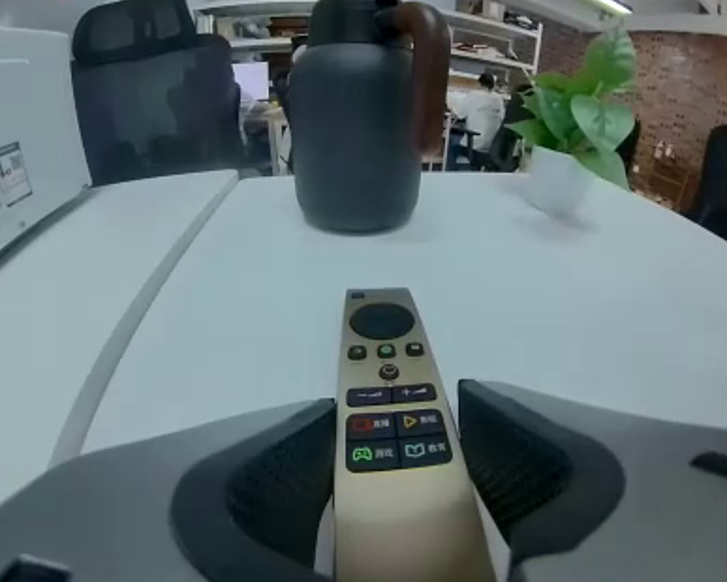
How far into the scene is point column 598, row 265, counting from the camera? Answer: Somewhere near 22.7 centimeters.
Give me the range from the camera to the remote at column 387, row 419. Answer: Depth: 10.1 centimeters.
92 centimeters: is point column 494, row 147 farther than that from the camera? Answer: Yes.
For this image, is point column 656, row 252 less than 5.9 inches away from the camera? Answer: No.
